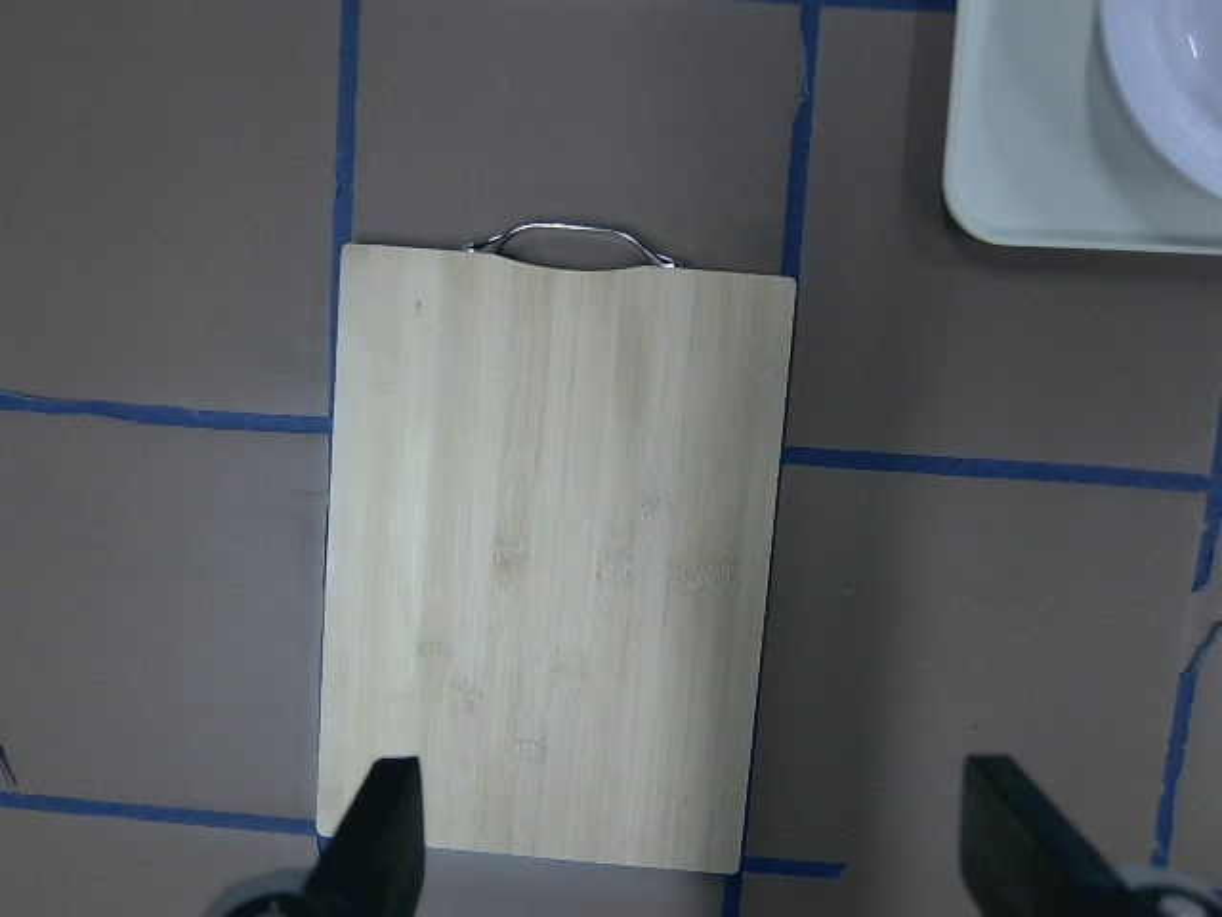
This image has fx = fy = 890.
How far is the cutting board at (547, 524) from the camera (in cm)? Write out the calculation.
True span ≈ 32.6 cm
Opposite edges: (520, 852), (568, 271)
Span in pixels = sqrt((568 - 520)^2 + (852 - 271)^2) = 583 px
Depth = focal length * true span / span in pixels = 890 * 32.6 / 583 = 49.8 cm
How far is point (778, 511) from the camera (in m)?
0.487
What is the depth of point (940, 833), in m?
0.502
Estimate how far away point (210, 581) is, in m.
0.505
